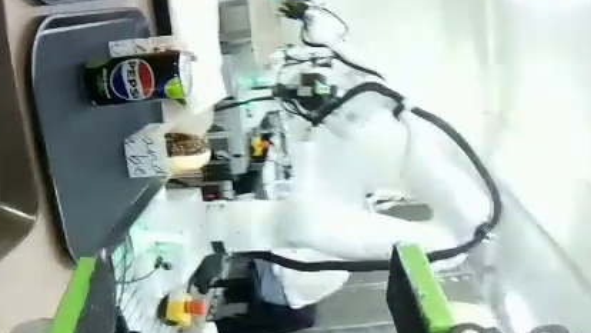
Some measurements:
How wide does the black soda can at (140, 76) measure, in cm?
5 cm.
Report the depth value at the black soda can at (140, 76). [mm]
534 mm.
